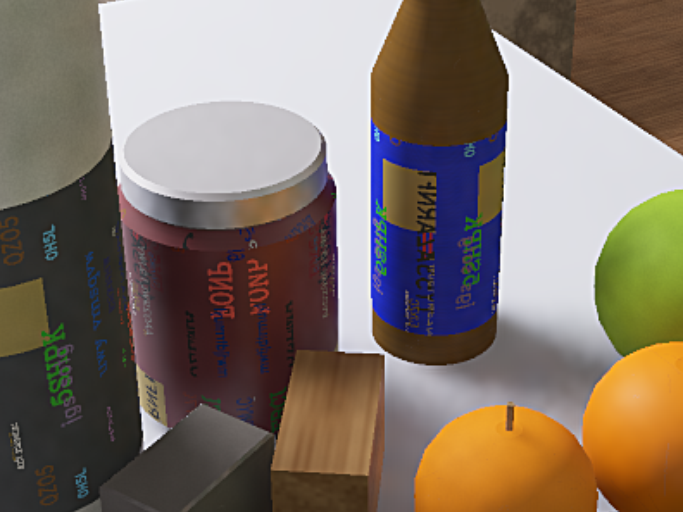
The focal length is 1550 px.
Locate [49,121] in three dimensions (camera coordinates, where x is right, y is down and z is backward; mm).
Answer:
(-81, -37, -429)

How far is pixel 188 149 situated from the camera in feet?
1.836

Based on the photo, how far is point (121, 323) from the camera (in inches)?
19.26

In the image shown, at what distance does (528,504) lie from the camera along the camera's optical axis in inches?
19.22

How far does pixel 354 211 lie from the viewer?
2.420 ft

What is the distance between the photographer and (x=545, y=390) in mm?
616

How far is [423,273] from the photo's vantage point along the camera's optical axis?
608mm

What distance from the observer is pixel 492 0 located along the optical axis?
2.034 meters

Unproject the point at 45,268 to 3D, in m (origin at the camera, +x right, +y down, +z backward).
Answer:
(-0.086, 0.004, -0.448)

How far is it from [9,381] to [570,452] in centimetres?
18.0

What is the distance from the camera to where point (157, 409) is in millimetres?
588

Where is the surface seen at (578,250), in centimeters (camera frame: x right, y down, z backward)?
(10.8, -0.2, -70.5)

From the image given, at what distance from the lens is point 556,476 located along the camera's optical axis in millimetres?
493
